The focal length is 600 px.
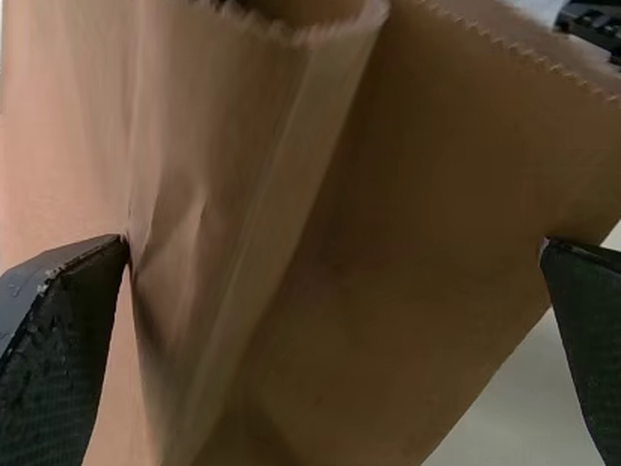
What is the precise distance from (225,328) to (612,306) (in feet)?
0.175

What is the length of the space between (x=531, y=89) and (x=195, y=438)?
0.239ft

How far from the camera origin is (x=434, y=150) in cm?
9.0

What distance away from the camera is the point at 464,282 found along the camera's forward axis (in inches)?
4.25

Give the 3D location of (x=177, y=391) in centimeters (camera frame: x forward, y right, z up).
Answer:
(9.0, -2.0, -2.4)

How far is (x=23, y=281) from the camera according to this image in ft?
0.232

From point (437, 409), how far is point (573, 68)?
7.4 cm

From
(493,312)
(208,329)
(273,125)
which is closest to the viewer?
(273,125)

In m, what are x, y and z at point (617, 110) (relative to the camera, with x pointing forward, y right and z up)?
(0.085, 0.043, 0.017)

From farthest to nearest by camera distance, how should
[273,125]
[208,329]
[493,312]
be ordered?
[493,312], [208,329], [273,125]

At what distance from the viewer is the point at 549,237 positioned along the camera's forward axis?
0.100 meters

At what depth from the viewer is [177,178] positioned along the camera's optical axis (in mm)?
72

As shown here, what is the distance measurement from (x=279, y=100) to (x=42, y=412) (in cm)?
4.4

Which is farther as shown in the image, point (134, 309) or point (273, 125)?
point (134, 309)

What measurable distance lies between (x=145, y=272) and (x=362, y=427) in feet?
0.227

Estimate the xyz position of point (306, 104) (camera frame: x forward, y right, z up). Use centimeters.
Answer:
(6.2, 0.0, 1.3)

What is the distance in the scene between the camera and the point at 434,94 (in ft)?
0.274

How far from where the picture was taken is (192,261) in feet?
0.254

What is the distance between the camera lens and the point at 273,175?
7.0 cm

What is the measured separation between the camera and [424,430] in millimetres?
133

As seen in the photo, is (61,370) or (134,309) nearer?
(61,370)

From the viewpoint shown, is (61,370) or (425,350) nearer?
(61,370)

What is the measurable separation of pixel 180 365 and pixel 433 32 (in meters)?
0.058
